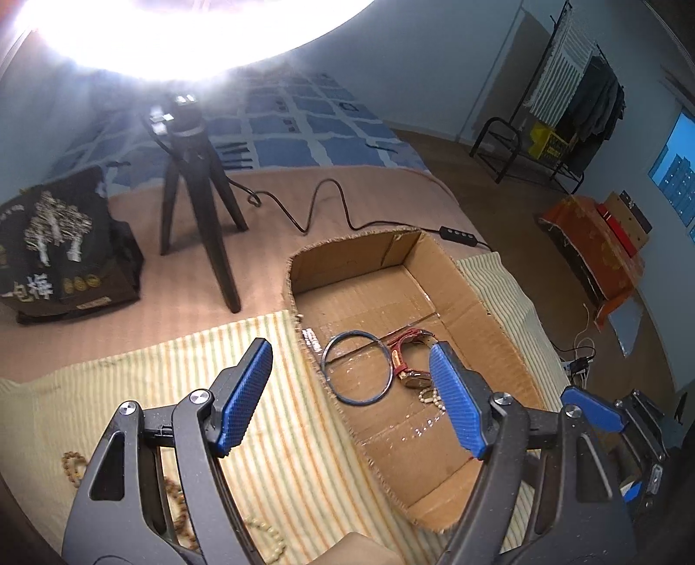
distance camera to the spot at x=478, y=161	162.1 cm
estimated depth of the spot at x=404, y=379	22.9 cm
the spot at x=267, y=51 depth	12.6 cm
the spot at x=159, y=128 depth value	13.3 cm
